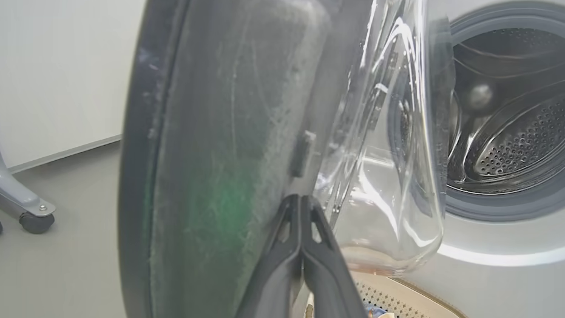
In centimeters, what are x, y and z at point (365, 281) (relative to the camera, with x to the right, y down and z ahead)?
(14.6, 21.3, 52.7)

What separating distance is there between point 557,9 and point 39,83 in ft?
2.866

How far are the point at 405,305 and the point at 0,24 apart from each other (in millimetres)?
864

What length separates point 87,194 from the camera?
0.688m

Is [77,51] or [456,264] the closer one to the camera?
[456,264]

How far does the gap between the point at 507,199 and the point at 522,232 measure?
53 mm

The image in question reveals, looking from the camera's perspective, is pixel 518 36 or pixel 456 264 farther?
pixel 456 264

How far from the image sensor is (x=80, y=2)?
60.6 cm

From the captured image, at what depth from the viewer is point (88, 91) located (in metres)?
0.712

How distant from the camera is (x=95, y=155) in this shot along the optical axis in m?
0.813

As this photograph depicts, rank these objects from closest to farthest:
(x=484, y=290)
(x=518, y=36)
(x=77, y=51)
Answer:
(x=518, y=36) < (x=484, y=290) < (x=77, y=51)

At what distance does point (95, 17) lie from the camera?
644mm

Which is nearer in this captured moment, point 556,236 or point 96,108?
point 556,236

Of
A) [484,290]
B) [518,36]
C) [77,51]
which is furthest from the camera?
[77,51]

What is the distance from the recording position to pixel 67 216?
62.8 cm

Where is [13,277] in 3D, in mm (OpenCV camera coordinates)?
(-442, 195, 503)

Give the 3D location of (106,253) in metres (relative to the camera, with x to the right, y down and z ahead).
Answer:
(-0.329, 0.178, 0.580)

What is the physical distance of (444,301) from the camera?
481 mm

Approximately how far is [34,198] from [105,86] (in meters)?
0.297

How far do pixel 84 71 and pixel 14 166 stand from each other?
10.01 inches

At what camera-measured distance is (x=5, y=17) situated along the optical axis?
0.526m

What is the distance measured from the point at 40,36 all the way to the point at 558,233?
945 millimetres

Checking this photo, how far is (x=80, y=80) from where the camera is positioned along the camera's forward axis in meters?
0.687
